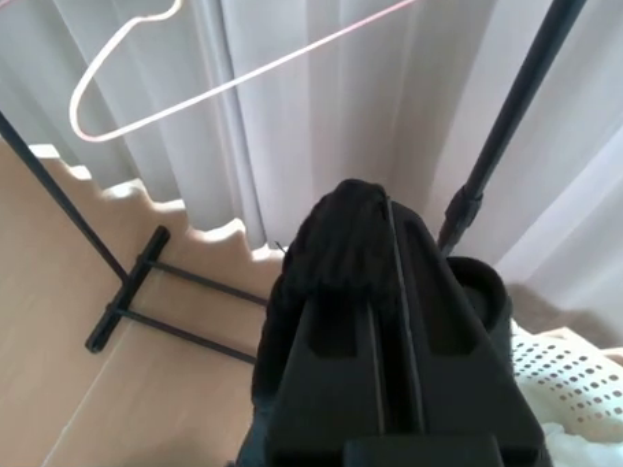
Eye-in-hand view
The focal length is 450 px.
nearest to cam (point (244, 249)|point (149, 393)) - Point (149, 393).
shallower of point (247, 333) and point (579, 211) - Point (579, 211).
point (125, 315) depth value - 1271 mm.
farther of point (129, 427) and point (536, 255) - Point (129, 427).
